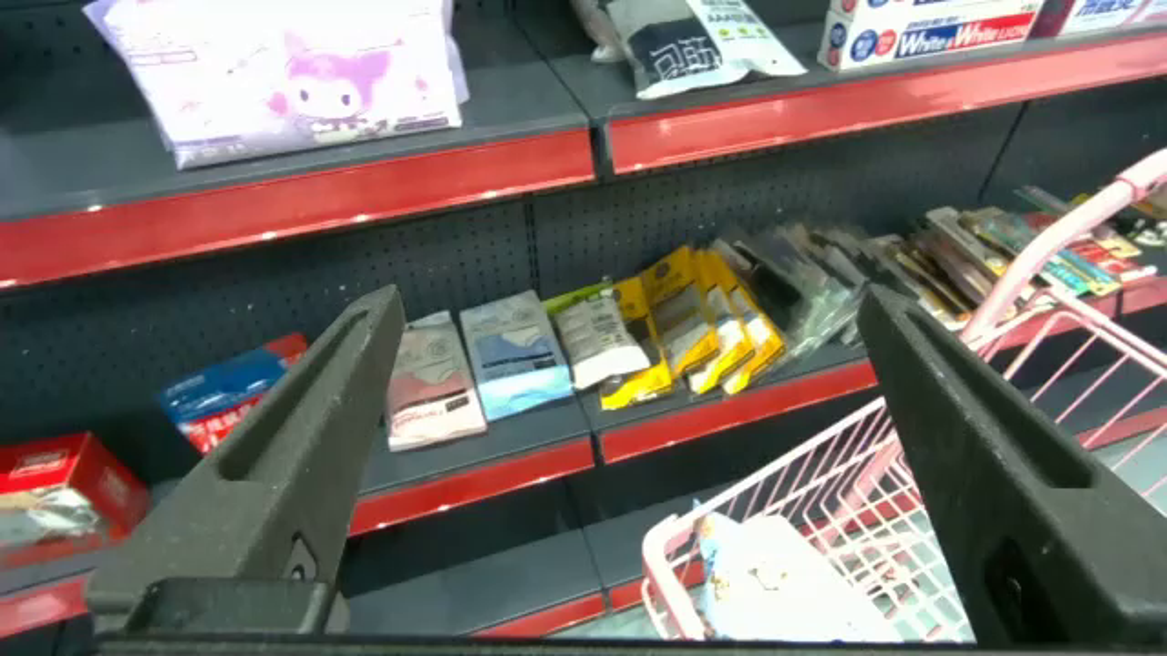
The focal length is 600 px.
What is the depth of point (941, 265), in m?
0.93
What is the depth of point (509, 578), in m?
1.01
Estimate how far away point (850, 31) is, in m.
0.48
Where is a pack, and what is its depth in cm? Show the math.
Pixel: (516, 356)
Endpoints: (472, 367), (557, 341)
Span in pixels = √((557 − 472)² + (367 − 341)²) = 89 px
Physical span ≈ 11.7 cm
Distance from the camera = focal length × physical span / span in pixels = 600 × 11.7 / 89 = 78.9 cm
